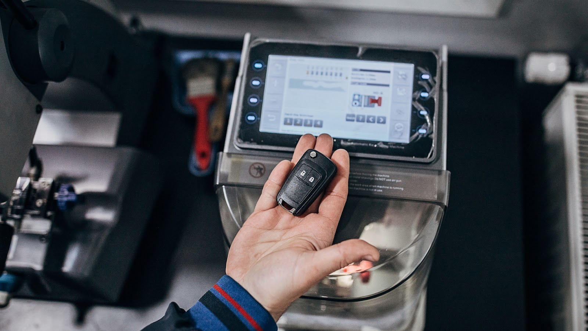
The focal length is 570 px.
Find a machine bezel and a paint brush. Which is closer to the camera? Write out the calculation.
Machine bezel: at (352, 145), depth ≈ 63.6 cm
Paint brush: at (201, 102), depth ≈ 78.2 cm
Depths: 63.6 < 78.2
Closer: machine bezel
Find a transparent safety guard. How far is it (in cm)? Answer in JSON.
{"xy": [366, 224], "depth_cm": 61.5}
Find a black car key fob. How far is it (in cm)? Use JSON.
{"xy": [306, 182], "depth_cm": 58.4}
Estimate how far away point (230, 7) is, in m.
0.912
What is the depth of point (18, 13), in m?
0.551
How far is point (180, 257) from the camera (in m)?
0.716
